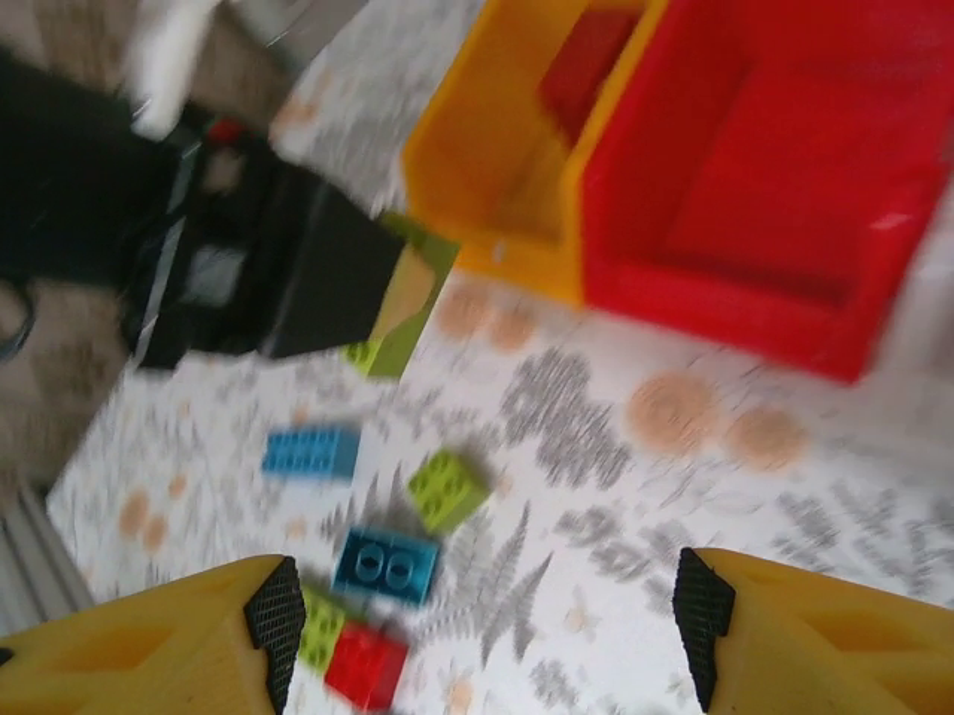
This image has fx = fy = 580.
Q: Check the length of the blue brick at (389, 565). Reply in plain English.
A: 49 mm end to end.
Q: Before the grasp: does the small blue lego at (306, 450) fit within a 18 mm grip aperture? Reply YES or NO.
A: NO
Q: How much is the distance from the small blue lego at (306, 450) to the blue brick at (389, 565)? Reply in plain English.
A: I'd say 102 mm.
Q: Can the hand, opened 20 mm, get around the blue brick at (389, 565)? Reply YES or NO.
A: NO
